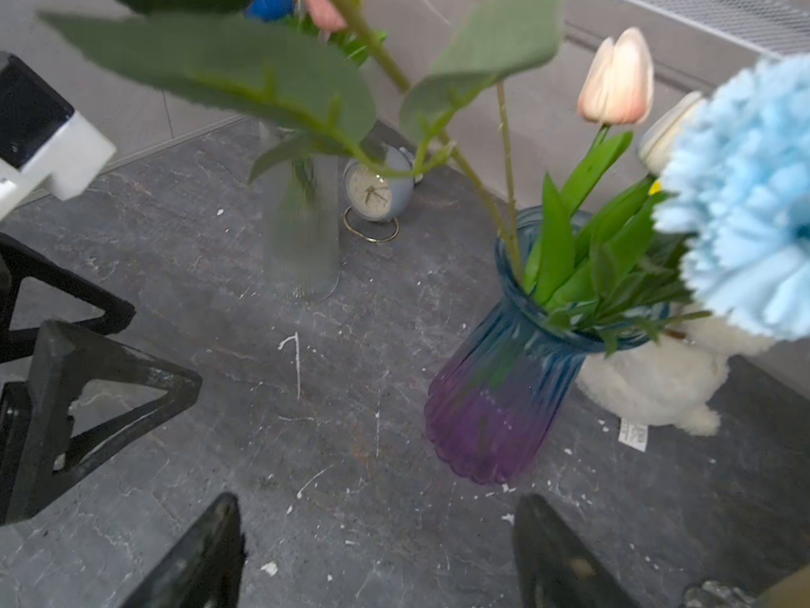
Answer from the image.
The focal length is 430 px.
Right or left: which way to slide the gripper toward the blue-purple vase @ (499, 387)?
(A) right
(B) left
(A)

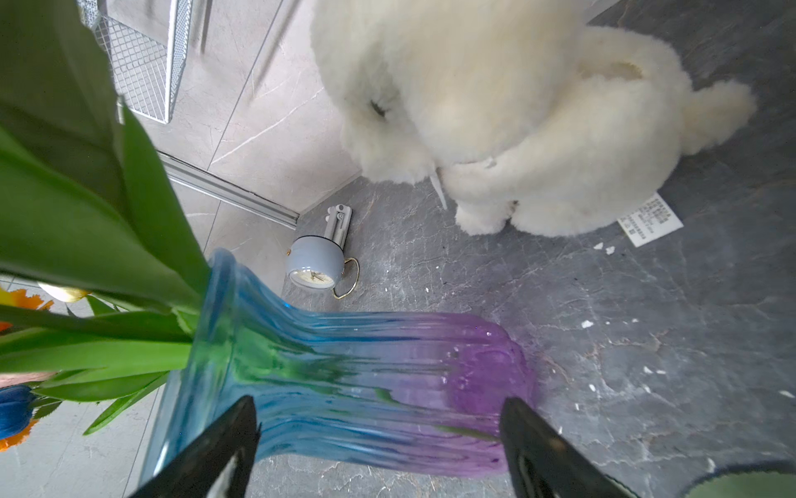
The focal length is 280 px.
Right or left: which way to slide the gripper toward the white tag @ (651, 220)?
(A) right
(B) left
(A)

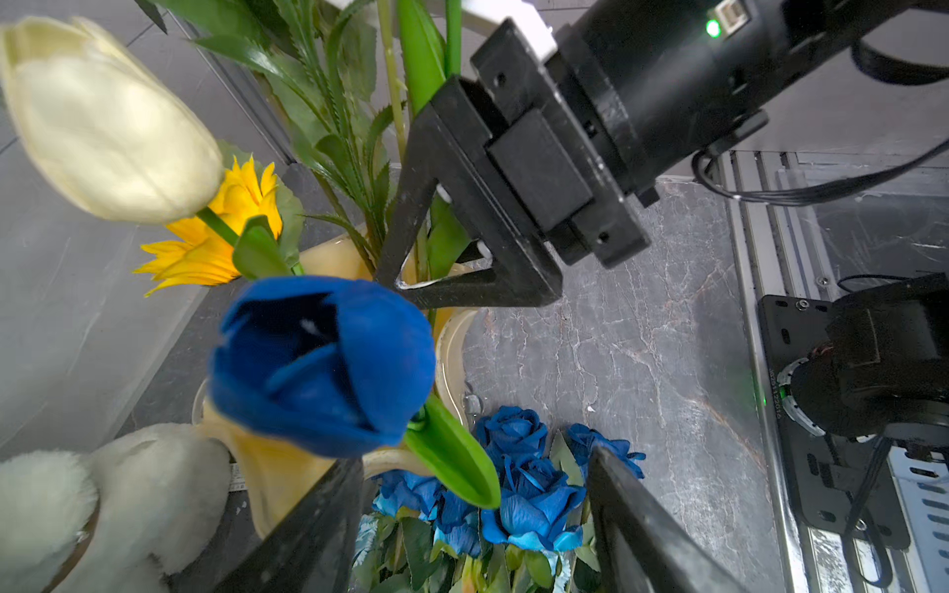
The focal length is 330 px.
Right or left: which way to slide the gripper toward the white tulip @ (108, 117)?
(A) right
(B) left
(B)

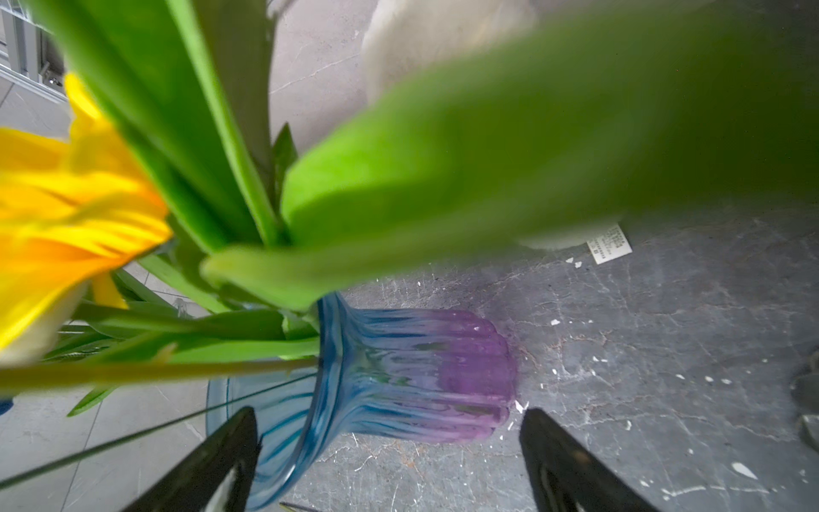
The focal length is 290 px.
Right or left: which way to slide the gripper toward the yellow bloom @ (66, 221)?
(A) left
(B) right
(A)

